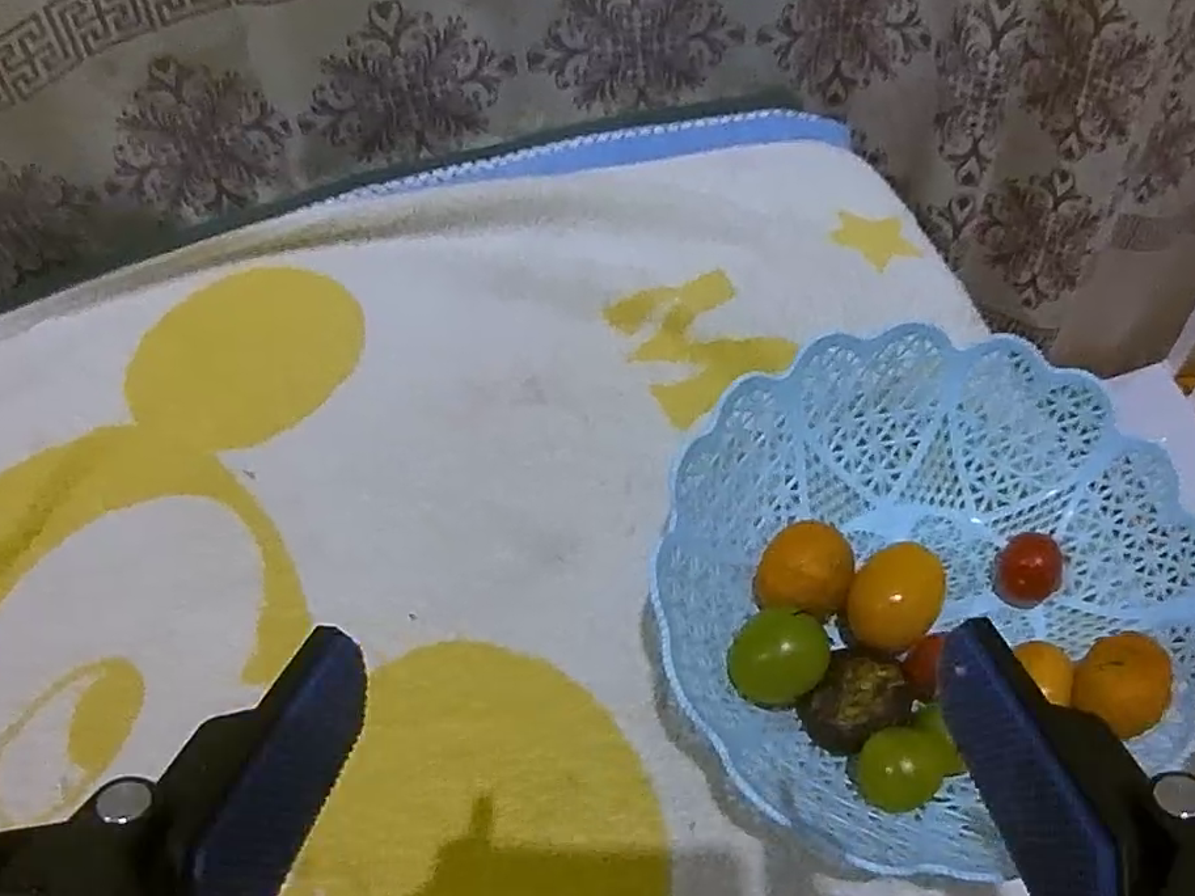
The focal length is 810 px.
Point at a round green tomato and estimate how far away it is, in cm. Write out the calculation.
Position in the image: (778, 655)
Edge pixels: (741, 693), (814, 620)
Apparent size = √((814 − 741)² + (693 − 620)²) = 103 px
Actual size ≈ 3.5 cm
Depth = focal length × actual size ÷ apparent size = 810 × 3.5 ÷ 103 = 27.5 cm
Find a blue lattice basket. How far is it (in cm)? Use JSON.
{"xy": [895, 436], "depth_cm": 33.4}
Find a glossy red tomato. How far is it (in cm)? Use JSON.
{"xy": [1026, 573], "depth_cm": 29.0}
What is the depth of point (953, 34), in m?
0.46
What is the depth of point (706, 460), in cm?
29.5
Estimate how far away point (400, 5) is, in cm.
43.1
